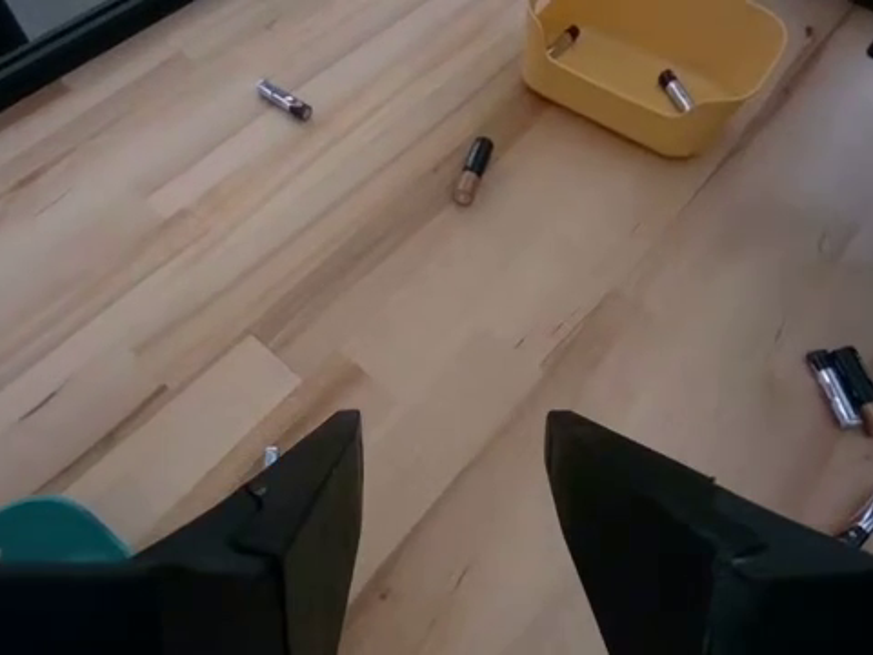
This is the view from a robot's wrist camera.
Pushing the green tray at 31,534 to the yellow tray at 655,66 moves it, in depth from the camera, farther
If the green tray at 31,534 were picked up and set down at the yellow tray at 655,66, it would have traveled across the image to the right.
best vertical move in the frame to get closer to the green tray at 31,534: down
